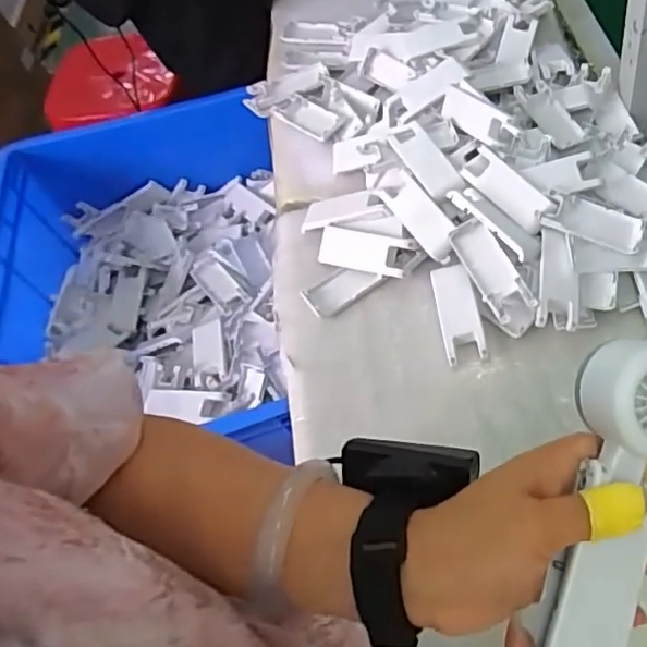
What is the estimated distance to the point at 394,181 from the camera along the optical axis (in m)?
0.641

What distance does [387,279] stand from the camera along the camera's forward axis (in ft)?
2.079

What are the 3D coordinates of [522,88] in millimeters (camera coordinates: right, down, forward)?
(218, -260, 640)

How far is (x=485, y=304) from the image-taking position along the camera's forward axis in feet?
1.897

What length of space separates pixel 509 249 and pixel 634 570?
12.82 inches

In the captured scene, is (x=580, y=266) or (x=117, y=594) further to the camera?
(x=580, y=266)

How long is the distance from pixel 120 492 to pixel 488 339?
13.57 inches

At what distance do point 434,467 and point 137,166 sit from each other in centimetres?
84.8

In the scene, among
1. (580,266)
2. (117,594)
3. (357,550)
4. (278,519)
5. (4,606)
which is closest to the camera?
(4,606)

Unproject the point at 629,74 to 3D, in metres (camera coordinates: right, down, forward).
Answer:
(0.327, -0.269, 0.598)

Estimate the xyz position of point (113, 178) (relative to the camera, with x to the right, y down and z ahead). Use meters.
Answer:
(-0.300, -0.232, 1.057)

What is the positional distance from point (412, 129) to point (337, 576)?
47.6 centimetres

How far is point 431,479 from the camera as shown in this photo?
32.2 cm

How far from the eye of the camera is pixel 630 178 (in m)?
0.579

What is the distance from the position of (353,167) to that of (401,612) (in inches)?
19.39

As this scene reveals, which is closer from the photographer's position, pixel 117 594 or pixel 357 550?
pixel 117 594

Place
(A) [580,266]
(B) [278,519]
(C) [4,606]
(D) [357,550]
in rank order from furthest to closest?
(A) [580,266] > (B) [278,519] > (D) [357,550] > (C) [4,606]

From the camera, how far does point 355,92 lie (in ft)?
2.507

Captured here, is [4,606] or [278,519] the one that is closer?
[4,606]

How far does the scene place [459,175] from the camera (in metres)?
0.606

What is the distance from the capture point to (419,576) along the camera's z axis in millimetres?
288

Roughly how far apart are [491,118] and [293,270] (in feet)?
0.844

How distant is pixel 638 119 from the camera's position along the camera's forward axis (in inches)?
24.90
